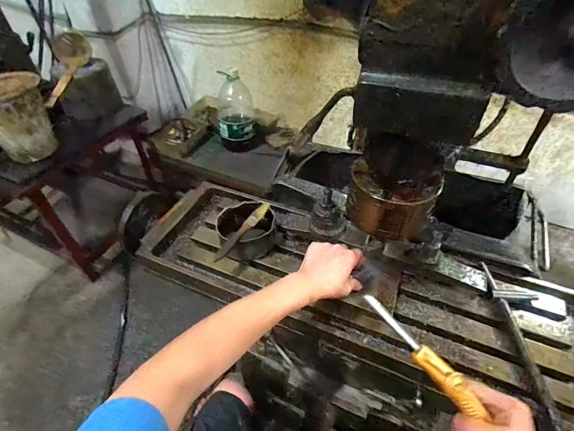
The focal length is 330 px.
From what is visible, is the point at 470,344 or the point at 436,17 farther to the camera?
the point at 470,344

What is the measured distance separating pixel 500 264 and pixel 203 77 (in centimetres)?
184.0

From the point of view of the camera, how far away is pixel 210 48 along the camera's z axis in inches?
72.30

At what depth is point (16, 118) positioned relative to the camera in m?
1.045

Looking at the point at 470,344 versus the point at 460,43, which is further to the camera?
the point at 470,344

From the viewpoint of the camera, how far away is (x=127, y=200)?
90.76 inches

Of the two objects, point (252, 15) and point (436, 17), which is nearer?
point (436, 17)

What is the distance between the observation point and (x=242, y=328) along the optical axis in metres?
0.366

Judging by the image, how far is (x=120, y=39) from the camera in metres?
1.833

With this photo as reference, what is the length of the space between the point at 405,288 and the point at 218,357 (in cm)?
35.9

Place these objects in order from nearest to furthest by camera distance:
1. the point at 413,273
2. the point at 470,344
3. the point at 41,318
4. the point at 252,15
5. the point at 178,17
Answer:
the point at 470,344, the point at 413,273, the point at 41,318, the point at 252,15, the point at 178,17

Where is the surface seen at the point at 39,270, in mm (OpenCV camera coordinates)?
(-1350, 302, 1722)

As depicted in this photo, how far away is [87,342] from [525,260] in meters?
1.582

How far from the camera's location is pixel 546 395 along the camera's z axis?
17.47 inches

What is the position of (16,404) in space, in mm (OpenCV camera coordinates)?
(-1034, 719, 1202)

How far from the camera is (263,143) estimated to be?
1.678 m

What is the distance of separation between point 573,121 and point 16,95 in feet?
6.552

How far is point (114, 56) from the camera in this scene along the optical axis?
72.91 inches

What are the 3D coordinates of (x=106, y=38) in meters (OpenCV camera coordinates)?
(-1.030, -1.007, 1.814)

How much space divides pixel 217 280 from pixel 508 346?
1.574 feet

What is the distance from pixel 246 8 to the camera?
5.190 feet

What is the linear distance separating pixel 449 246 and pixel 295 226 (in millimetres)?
289

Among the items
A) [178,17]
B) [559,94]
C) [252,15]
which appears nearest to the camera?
[559,94]
